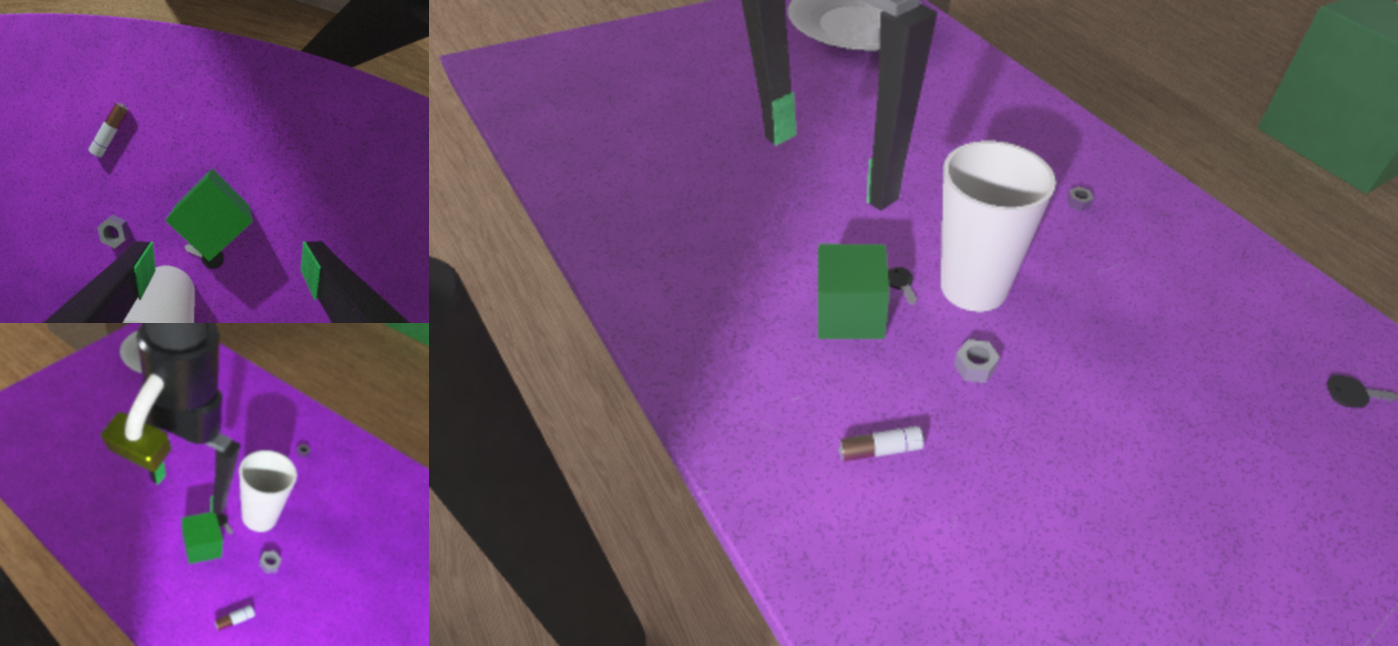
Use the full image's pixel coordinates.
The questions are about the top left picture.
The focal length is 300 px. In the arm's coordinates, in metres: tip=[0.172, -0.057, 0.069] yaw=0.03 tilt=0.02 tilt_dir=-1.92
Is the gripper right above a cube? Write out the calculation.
Cube: at (210, 215)
Spot straight below the gripper: (229, 213)
Offset right in the picture ≈ -0.014 m
Offset up in the picture ≈ -0.002 m
Picture right, in the arm's axes = (cos(yaw), sin(yaw)) = (cos(0.03), sin(0.03)) = (1.000, 0.030)
Picture up, in the arm's axes = (-sin(yaw), cos(yaw)) = (-0.030, 1.000)
Move = offset right · picture right + offset up · picture up = -0.014 · (1.000, 0.030) + (-0.002) · (-0.030, 1.000) = (-0.014, -0.002) m
Goal = tip + move = (0.172, -0.057) + (-0.014, -0.002) = (0.158, -0.059) m
Length of the move = √((-0.014)² + (-0.002)²) = 0.014 m
Lined up (within 0.02 m)? 0.014 < 0.02, so yes
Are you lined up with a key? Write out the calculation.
Key: at (207, 264)
Spot straight below the gripper: (229, 213)
Offset right in the picture ≈ -0.022 m
Offset up in the picture ≈ -0.064 m
Picture right, in the arm's axes = (cos(yaw), sin(yaw)) = (cos(0.03), sin(0.03)) = (1.000, 0.030)
Picture up, in the arm's axes = (-sin(yaw), cos(yaw)) = (-0.030, 1.000)
Move = offset right · picture right + offset up · picture up = -0.022 · (1.000, 0.030) + (-0.064) · (-0.030, 1.000) = (-0.020, -0.065) m
Goal = tip + move = (0.172, -0.057) + (-0.020, -0.065) = (0.152, -0.122) m
Length of the move = √((-0.020)² + (-0.065)²) = 0.068 m
Lined up (within 0.02 m)? 0.068 ≥ 0.02, so no
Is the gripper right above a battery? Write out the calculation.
Battery: at (109, 128)
Spot straight below the gripper: (229, 213)
Offset right in the picture ≈ -0.105 m
Offset up in the picture ≈ 0.064 m
Picture right, in the arm's axes = (cos(yaw), sin(yaw)) = (cos(0.03), sin(0.03)) = (1.000, 0.030)
Picture up, in the arm's axes = (-sin(yaw), cos(yaw)) = (-0.030, 1.000)
Move = offset right · picture right + offset up · picture up = -0.105 · (1.000, 0.030) + 0.064 · (-0.030, 1.000) = (-0.107, 0.061) m
Goal = tip + move = (0.172, -0.057) + (-0.107, 0.061) = (0.065, 0.004) m
Length of the move = √((-0.107)² + 0.061²) = 0.123 m
Lined up (within 0.02 m)? 0.123 ≥ 0.02, so no
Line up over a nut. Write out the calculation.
Nut: at (107, 234)
Spot straight below the gripper: (229, 213)
Offset right in the picture ≈ -0.119 m
Offset up in the picture ≈ -0.034 m
Picture right, in the arm's axes = (cos(yaw), sin(yaw)) = (cos(0.03), sin(0.03)) = (1.000, 0.030)
Picture up, in the arm's axes = (-sin(yaw), cos(yaw)) = (-0.030, 1.000)
Move = offset right · picture right + offset up · picture up = -0.119 · (1.000, 0.030) + (-0.034) · (-0.030, 1.000) = (-0.118, -0.038) m
Goal = tip + move = (0.172, -0.057) + (-0.118, -0.038) = (0.054, -0.095) m
Length of the move = √((-0.118)² + (-0.038)²) = 0.124 m
Lined up already (within 0.02 m)? 0.124 ≥ 0.02, so no
